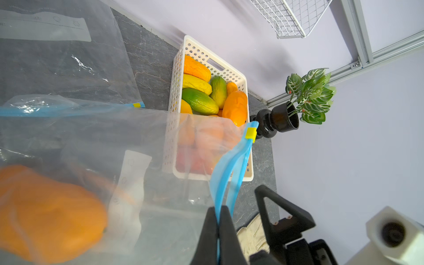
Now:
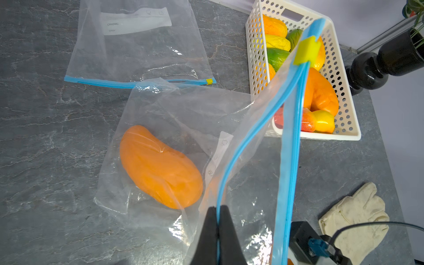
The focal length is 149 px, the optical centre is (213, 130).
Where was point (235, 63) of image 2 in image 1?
[155, 94]
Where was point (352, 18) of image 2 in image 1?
[262, 78]
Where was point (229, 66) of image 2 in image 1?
[147, 96]
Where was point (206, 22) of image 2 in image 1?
[129, 45]
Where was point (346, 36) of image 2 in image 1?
[259, 89]
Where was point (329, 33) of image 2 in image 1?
[243, 87]
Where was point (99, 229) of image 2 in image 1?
out of view
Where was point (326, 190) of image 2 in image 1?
hidden
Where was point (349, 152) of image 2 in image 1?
[250, 186]
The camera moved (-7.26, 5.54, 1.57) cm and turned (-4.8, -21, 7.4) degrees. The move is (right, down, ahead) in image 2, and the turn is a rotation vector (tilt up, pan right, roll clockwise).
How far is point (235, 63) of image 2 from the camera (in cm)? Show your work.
Match in image 1: (155, 94)
Lens distortion: small
With the camera's turn undone = (155, 94) rotated by (4.8, 21, -7.4) degrees = (207, 88)
Shift in x = 207 - 235 = -28 px
Pixels from centre = 207 - 213 = -6 px
Depth = (focal length * move right - pixels from centre * move ahead) / shift = (149 * (-7.26) - (-6) * 1.57) / (-28) = (-1081.74 - (-9.42)) / (-28) = -1072.32 / (-28) = 38.3 cm
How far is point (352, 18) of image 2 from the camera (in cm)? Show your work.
Match in image 1: (262, 78)
Lens distortion: small, but non-square pixels can throw off triangulation
Depth ~ 50.8 cm
